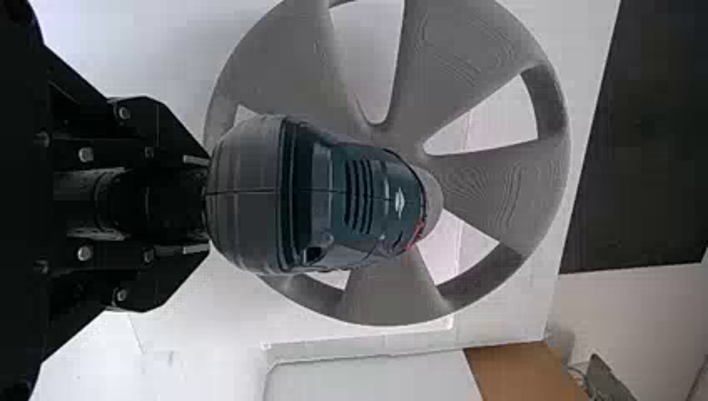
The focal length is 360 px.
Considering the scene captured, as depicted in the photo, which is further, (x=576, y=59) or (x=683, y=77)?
(x=683, y=77)

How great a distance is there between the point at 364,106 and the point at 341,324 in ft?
0.899

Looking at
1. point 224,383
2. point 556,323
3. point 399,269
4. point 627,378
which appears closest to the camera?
point 399,269

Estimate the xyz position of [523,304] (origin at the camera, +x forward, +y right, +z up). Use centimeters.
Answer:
(125.6, 59.7, -35.7)

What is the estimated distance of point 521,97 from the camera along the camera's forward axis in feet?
3.132

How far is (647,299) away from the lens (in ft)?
4.715

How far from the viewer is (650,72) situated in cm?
102.1

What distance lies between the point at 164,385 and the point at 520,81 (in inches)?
39.75

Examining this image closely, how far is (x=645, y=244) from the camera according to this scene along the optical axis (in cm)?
129.3

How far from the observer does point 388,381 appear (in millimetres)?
1248

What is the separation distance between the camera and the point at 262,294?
0.433m

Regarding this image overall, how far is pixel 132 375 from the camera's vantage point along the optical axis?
43.4 cm

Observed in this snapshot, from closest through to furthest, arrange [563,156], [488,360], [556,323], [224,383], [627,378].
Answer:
1. [563,156]
2. [224,383]
3. [488,360]
4. [556,323]
5. [627,378]

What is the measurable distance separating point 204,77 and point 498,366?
52.23 inches

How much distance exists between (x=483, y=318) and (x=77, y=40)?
1300 millimetres

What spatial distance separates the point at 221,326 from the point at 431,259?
0.894ft

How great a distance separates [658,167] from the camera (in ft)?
3.805

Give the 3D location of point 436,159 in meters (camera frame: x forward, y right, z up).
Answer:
(0.294, 0.068, 0.035)

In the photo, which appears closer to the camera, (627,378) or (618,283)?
(618,283)

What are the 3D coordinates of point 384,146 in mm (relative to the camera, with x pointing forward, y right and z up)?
(290, 26, 46)

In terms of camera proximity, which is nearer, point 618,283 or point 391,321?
point 391,321

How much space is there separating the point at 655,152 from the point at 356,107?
50.83 inches

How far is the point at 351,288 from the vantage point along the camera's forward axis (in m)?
0.327
